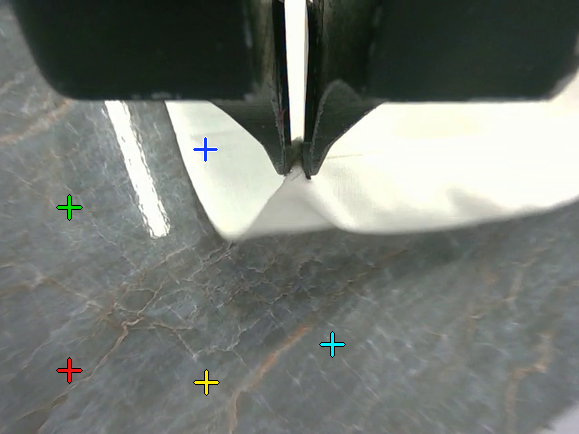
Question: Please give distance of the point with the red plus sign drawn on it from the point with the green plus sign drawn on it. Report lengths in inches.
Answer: 4.4

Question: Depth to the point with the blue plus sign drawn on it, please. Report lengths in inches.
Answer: 10.8

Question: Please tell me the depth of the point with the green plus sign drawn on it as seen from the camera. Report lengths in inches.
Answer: 10.1

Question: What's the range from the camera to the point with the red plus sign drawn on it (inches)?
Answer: 9.3

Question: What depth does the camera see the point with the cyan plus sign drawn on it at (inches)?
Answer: 11.1

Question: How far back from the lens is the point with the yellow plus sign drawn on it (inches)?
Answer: 10.1

